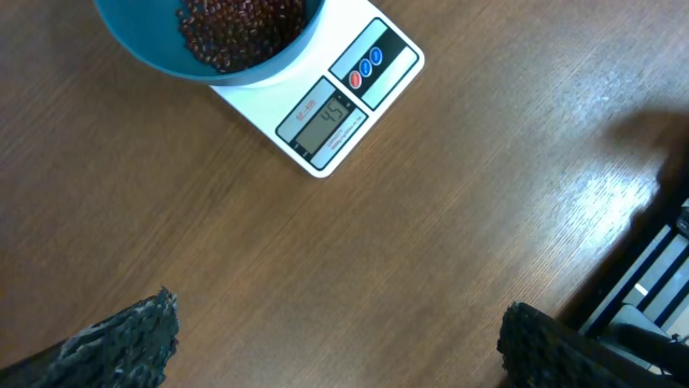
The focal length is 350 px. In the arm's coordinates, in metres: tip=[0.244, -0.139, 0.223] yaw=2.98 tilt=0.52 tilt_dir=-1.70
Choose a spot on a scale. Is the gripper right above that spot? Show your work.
Scale: at (317, 106)
Going straight down, the gripper lands at: (348, 247)
Error right in the picture ≈ -0.029 m
Error up in the picture ≈ 0.128 m
Picture right, in the arm's axes = (cos(yaw), sin(yaw)) = (cos(2.98), sin(2.98)) = (-0.987, 0.161)
Picture up, in the arm's axes = (-sin(yaw), cos(yaw)) = (-0.161, -0.987)
Move = error right * picture right + error up * picture up = -0.029 * (-0.987, 0.161) + 0.128 * (-0.161, -0.987) = (0.008, -0.131) m
New position = tip + move = (0.244, -0.139) + (0.008, -0.131) = (0.252, -0.270) m
Distance to move = sqrt(0.008^2 + (-0.131)^2) = 0.131 m
Lined up (within 0.02 m)? 0.131 >= 0.02, so no
